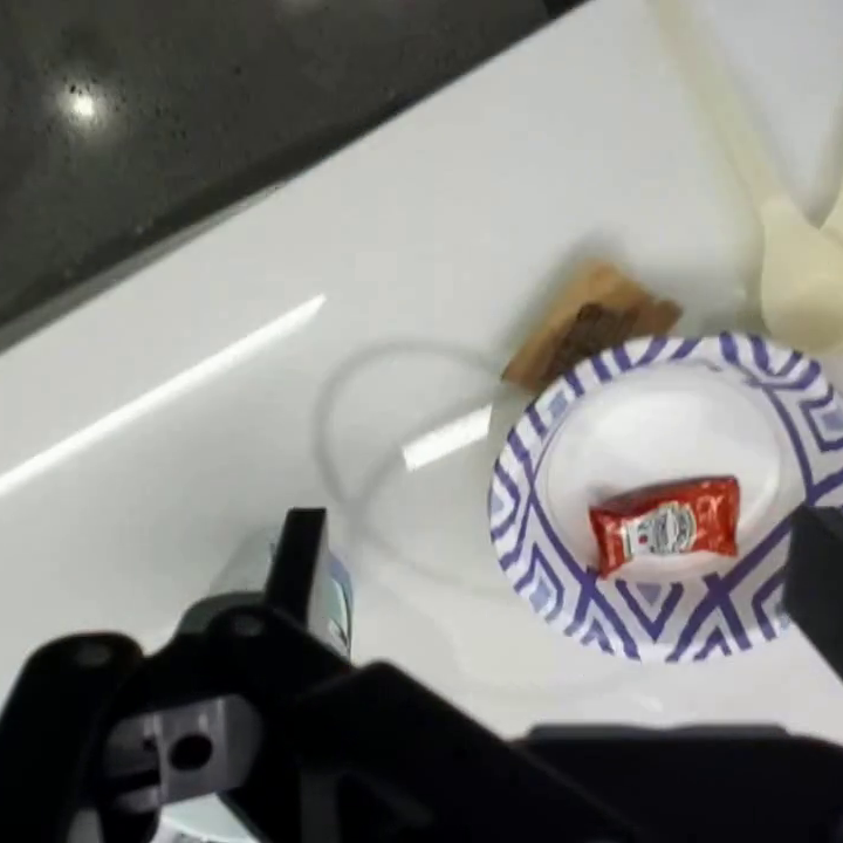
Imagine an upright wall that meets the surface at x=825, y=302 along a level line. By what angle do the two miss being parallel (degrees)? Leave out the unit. 88
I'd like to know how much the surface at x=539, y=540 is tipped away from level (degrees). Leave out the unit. 60
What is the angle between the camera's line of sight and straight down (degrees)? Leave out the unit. 26
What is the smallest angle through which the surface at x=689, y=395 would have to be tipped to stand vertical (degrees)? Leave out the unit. 88
